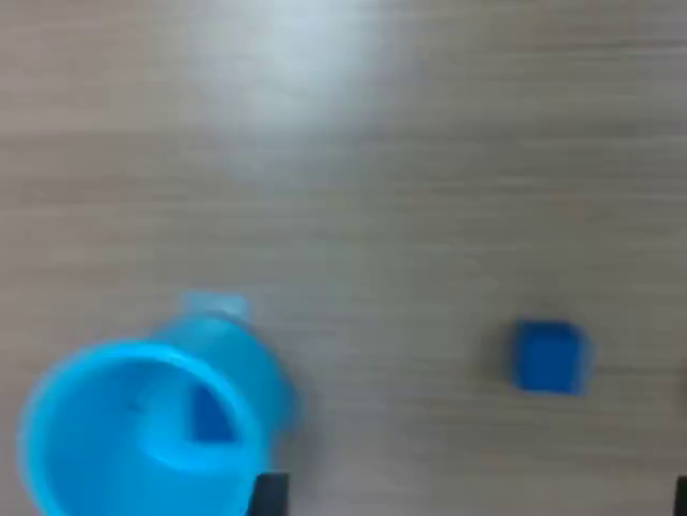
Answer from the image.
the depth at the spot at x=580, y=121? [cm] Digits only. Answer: 29.0
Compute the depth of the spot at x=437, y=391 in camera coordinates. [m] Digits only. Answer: 0.321
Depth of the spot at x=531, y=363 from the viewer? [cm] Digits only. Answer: 28.5
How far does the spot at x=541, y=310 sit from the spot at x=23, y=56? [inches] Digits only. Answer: 10.7
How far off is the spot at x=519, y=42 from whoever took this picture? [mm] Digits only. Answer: 287
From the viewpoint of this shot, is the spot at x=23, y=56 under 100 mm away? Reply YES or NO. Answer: NO.
